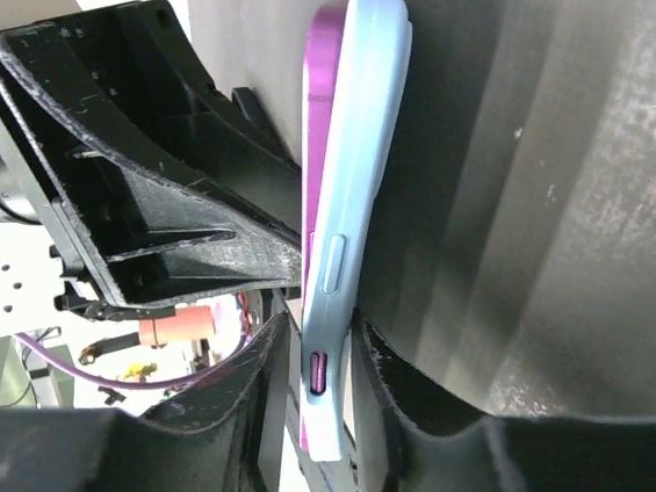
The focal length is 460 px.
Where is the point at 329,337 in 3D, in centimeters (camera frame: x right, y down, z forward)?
(0.0, 2.7, 13.3)

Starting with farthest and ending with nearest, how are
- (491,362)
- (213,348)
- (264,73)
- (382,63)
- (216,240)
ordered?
(213,348)
(264,73)
(216,240)
(491,362)
(382,63)

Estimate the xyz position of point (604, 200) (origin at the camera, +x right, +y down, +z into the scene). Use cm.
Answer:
(5.3, -0.9, 8.6)

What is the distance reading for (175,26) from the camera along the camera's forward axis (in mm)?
190

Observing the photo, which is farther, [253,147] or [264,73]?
[264,73]

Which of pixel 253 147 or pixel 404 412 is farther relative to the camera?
pixel 253 147

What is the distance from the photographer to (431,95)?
132 millimetres

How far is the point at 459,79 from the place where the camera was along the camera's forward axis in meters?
0.119

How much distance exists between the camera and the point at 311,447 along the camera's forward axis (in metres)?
0.150

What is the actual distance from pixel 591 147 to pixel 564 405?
2.28 inches

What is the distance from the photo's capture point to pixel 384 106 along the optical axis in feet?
0.331

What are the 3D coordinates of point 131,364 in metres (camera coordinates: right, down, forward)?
(-1.480, 0.898, 3.398)

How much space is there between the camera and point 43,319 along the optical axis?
0.373 m

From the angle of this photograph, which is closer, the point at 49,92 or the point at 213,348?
the point at 49,92

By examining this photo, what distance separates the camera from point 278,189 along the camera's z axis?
0.194 metres

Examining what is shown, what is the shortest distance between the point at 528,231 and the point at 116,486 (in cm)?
9.7

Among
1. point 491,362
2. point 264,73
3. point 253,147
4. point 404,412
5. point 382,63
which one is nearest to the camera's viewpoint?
point 404,412

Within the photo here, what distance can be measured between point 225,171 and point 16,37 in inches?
3.30

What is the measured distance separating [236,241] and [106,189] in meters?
0.051

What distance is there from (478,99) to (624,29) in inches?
1.50

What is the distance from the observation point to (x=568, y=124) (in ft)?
0.299

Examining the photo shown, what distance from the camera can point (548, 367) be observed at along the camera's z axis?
10.5 centimetres

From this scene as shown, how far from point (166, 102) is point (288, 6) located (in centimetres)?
8.6
